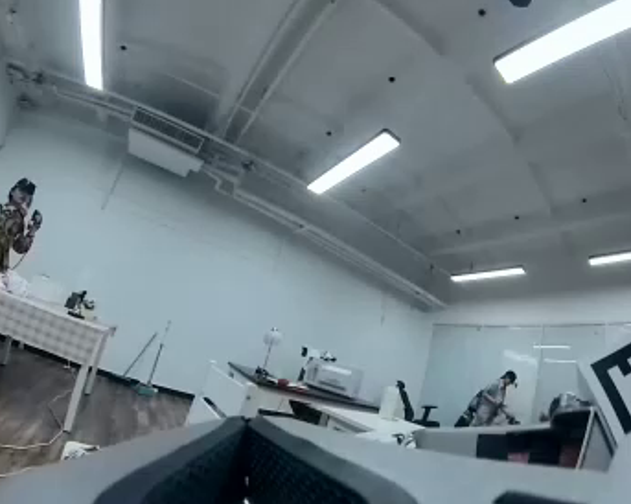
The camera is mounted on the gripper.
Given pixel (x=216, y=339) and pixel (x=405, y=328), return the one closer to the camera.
pixel (x=216, y=339)
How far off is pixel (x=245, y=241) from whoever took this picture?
about 407 centimeters
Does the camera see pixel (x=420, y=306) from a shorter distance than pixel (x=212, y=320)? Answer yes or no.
no
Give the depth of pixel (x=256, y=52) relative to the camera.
about 245 centimeters
